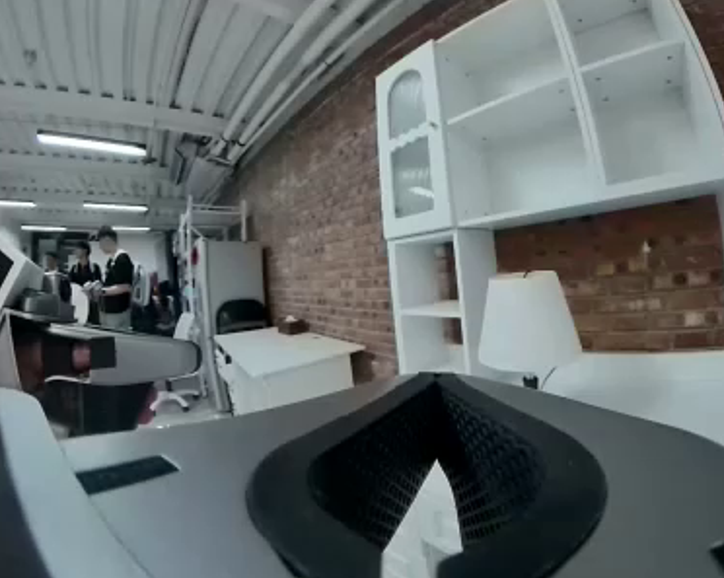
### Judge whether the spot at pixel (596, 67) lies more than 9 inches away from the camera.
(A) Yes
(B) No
A

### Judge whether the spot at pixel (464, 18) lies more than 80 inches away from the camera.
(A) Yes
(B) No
B

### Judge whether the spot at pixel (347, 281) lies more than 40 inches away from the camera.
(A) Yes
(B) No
A

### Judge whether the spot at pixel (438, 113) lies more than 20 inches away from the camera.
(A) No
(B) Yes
B

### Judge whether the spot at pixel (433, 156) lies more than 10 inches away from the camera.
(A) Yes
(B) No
A

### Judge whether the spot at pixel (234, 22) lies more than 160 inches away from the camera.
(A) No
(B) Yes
A

